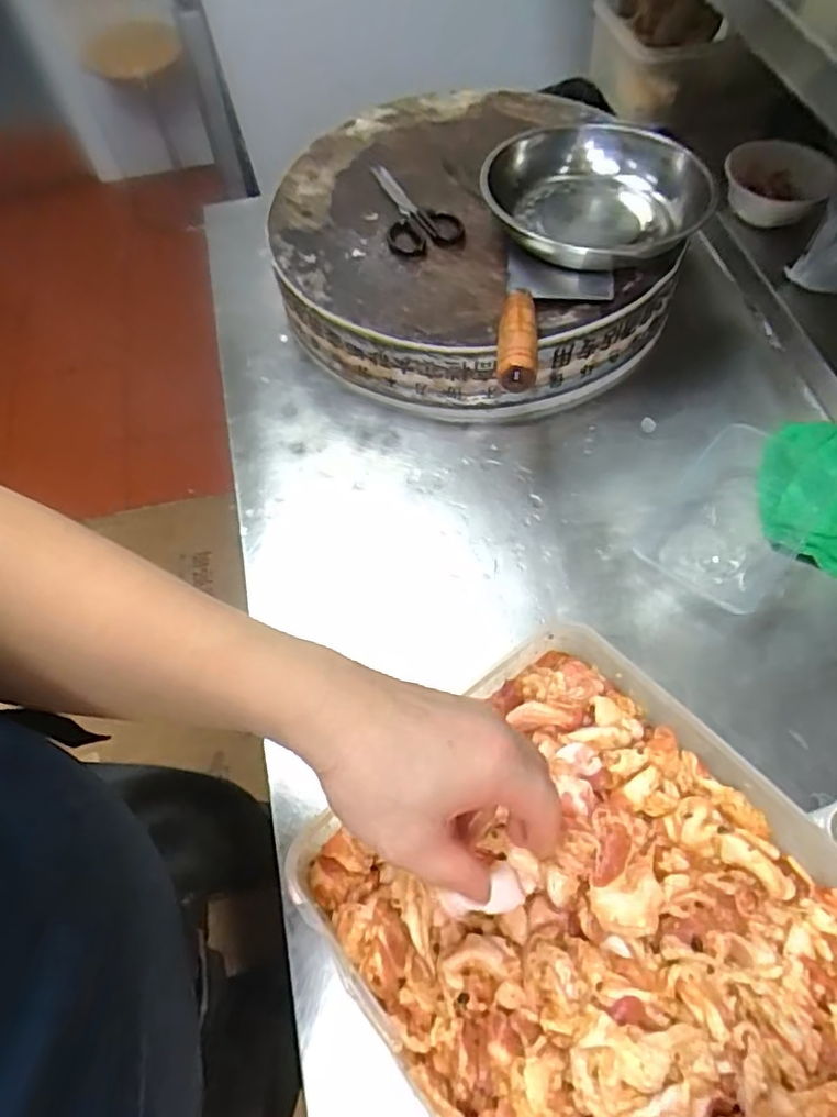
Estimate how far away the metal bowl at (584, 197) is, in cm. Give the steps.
Endpoints: (481, 194), (717, 194)
Actual size ≈ 22.1 cm
Size in the image = 717 - 481 = 236 px
Focal length ≈ 670 px
Depth = focal length · actual size / size in the image = 670 · 22.1 / 236 = 62.7 cm
